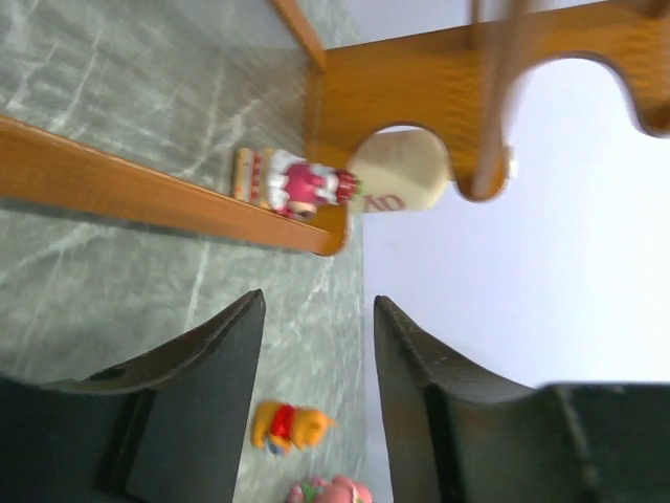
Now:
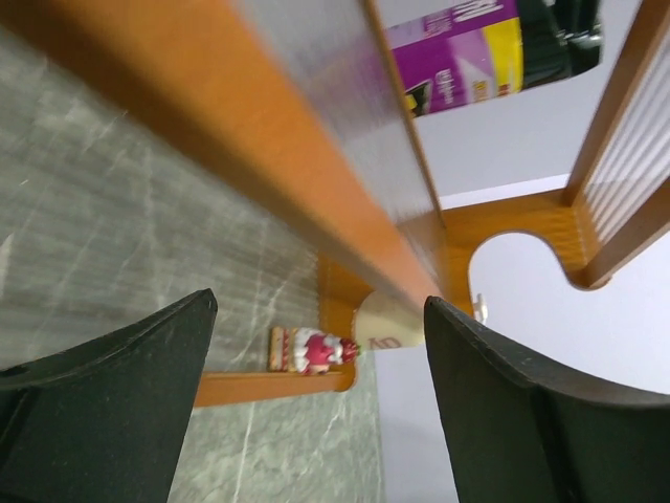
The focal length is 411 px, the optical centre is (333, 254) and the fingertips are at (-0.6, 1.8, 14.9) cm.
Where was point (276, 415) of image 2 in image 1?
[242, 269]
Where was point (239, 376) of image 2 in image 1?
[187, 185]
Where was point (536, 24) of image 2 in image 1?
out of view
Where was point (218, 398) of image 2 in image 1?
[152, 215]
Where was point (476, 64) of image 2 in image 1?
out of view
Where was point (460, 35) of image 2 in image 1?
out of view
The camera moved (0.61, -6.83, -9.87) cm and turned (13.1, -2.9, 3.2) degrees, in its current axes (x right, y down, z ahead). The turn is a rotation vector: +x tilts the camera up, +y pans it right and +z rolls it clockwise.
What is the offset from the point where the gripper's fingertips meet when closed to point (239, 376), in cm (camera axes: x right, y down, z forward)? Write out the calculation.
Same point in image 1: (187, 185)
Lens distortion: small
Corrected for the turn = (187, 185) rotated by (-13.1, 2.9, -3.2) degrees = (210, 287)
Parallax in y = 287 - 376 = -89 px
Pixels from centre = 287 - 254 = 33 px
Depth = (focal length * move down - pixels from centre * move ahead) / parallax = (411 * (-6.83) - 33 * (-9.87)) / (-89) = (-2807.13 - (-325.71)) / (-89) = -2481.42 / (-89) = 27.9 cm
Right of the camera = (x - centre x) * depth / focal length = (239 - 333) * 27.9 / 411 = -6.4 cm
Down from the camera = (y - centre y) * depth / focal length = (376 - 254) * 27.9 / 411 = 8.3 cm
From the fingertips = (right, down, depth) - fingertips = (-6.4, 8.3, 27.9) - (-0.6, 1.8, 14.9) = (-5.8, 6.5, 13.0) cm
Is that point where the fingertips would close? no
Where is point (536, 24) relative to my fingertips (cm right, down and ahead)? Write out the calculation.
Same point in image 1: out of view, so can't triangulate
Depth ≈ 24.5 cm
Right of the camera ≈ 12.3 cm
Down from the camera ≈ -13.9 cm
From the fingertips = (right, down, depth) - fingertips = (12.3, -13.9, 24.5) - (-0.6, 1.8, 14.9) = (12.9, -15.7, 9.6) cm
Is that point where the fingertips would close? no
